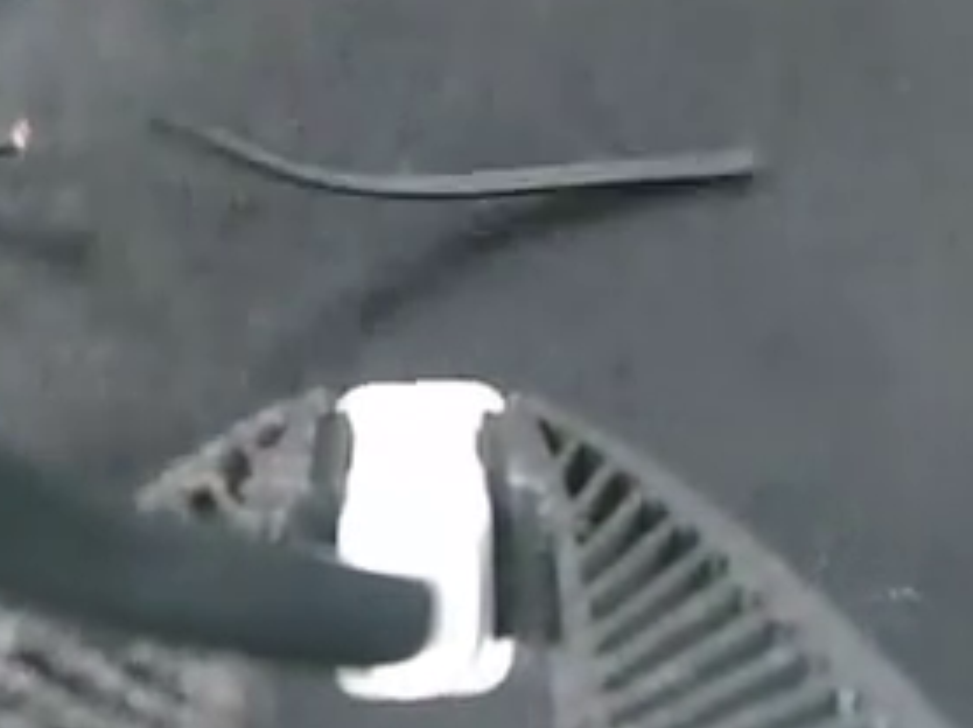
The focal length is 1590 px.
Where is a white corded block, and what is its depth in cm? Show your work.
Location: (414, 498)
Edges: (337, 542), (491, 538)
Size in the image = √((491 - 337)² + (542 - 538)²) = 154 px
True size ≈ 1.1 cm
Distance = focal length × true size / size in the image = 1590 × 1.1 / 154 = 11.4 cm
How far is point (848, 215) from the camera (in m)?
0.240
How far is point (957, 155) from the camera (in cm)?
24.5
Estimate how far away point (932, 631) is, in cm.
21.8
